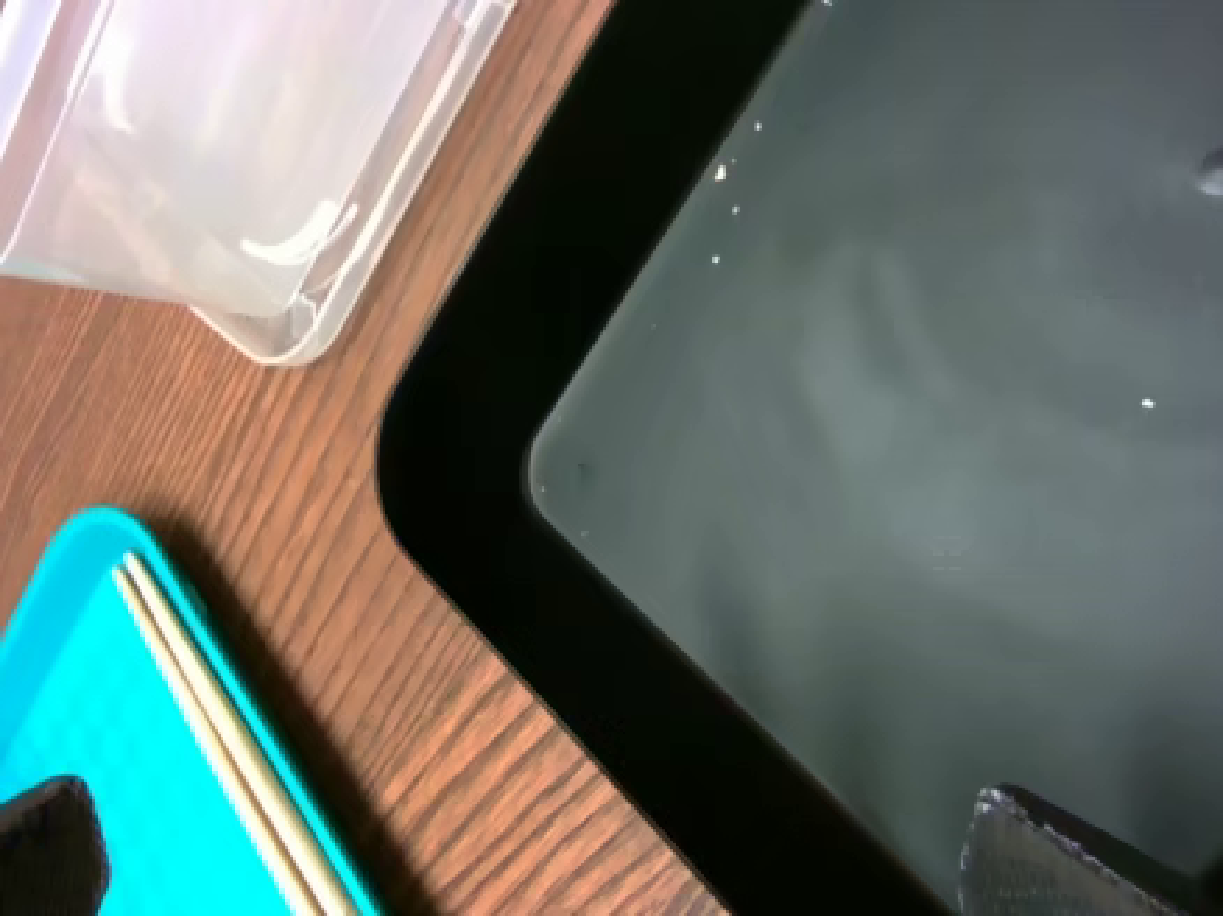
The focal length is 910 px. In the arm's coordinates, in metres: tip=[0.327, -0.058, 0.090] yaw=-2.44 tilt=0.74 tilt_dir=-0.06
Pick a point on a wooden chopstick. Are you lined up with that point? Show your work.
Wooden chopstick: at (297, 892)
Going straight down, the gripper lands at: (812, 700)
Gap right in the image ≈ -0.137 m
Gap up in the image ≈ -0.063 m
Image right, in the arm's axes = (cos(yaw), sin(yaw)) = (cos(-2.44), sin(-2.44)) = (-0.764, -0.645)
Image up, in the arm's axes = (-sin(yaw), cos(yaw)) = (0.645, -0.764)
Move = gap right × image right + gap up × image up = -0.137 × (-0.764, -0.645) + (-0.063) × (0.645, -0.764) = (0.064, 0.136) m
Goal = tip + move = (0.327, -0.058) + (0.064, 0.136) = (0.391, 0.078) m
Length of the move = √(0.064² + 0.136²) = 0.150 m
Lined up (within 0.02 m)? 0.150 ≥ 0.02, so no
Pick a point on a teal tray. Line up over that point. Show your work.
Teal tray: at (73, 713)
Going straight down, the gripper lands at: (812, 700)
Gap right in the image ≈ -0.268 m
Gap up in the image ≈ -0.031 m
Image right, in the arm's axes = (cos(yaw), sin(yaw)) = (cos(-2.44), sin(-2.44)) = (-0.764, -0.645)
Image up, in the arm's axes = (-sin(yaw), cos(yaw)) = (0.645, -0.764)
Move = gap right × image right + gap up × image up = -0.268 × (-0.764, -0.645) + (-0.031) × (0.645, -0.764) = (0.185, 0.197) m
Goal = tip + move = (0.327, -0.058) + (0.185, 0.197) = (0.512, 0.139) m
Length of the move = √(0.185² + 0.197²) = 0.270 m
Lined up before the move (within 0.02 m)? 0.270 ≥ 0.02, so no
